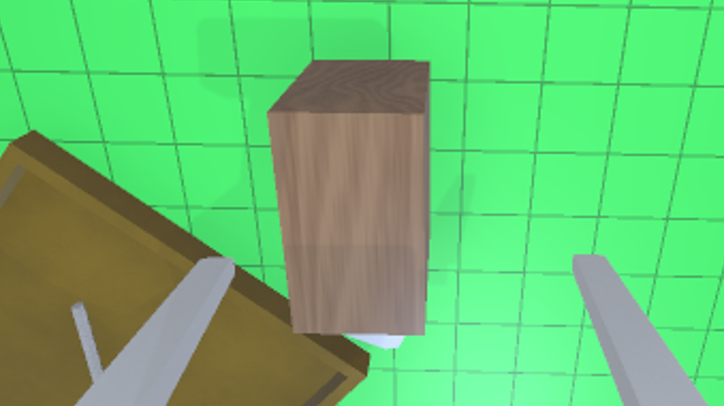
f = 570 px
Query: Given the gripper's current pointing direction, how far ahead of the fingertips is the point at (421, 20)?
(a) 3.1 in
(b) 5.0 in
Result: (b)
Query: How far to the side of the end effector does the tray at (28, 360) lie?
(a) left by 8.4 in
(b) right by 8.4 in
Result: (a)
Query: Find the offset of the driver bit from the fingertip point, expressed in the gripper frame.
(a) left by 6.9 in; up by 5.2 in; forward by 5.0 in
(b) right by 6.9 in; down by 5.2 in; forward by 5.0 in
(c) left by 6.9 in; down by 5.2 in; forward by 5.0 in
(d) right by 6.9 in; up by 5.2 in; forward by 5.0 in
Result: (c)
